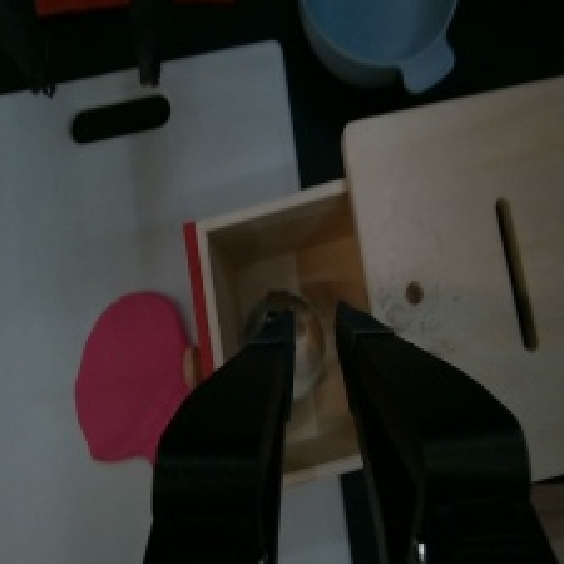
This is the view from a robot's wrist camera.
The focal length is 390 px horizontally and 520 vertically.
Q1. The spot at column 239, row 555 closer than 10 centimetres to the lens? Format: JSON
A1. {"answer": true}

Q2. From where this photo was taken, how far away is the spot at column 26, row 482 (centimeters)? No need to be exact. Format: JSON
A2. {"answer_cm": 28}

Q3. Which object has the greater depth, the spot at column 292, row 231 or the spot at column 209, row 159? Format: JSON
A3. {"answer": "spot at column 209, row 159"}

Q4. distance from camera to the spot at column 254, row 36 (centimeters)? No need to be exact. Format: JSON
A4. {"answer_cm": 31}

